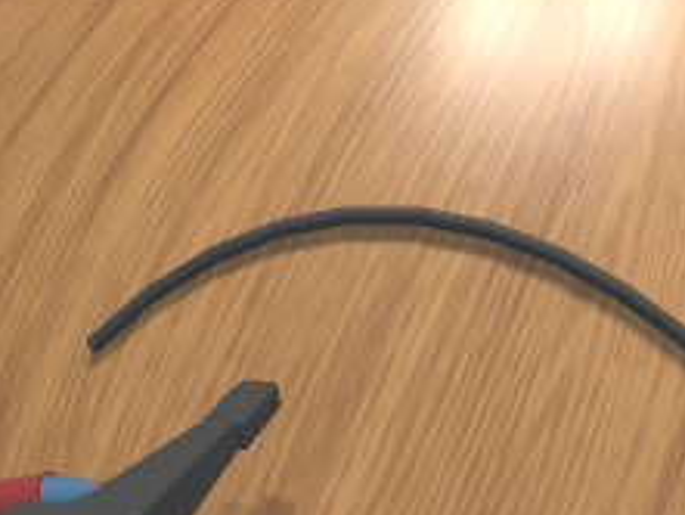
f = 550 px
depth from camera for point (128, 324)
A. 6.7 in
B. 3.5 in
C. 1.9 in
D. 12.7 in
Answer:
A.
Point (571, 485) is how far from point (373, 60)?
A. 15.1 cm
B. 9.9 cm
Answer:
A.
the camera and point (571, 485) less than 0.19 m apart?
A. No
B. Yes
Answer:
B.
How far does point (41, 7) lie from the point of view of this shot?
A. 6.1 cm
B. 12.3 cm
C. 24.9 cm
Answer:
C.
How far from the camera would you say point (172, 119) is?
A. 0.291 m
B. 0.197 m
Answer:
B.
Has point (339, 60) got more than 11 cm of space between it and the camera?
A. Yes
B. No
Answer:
A.
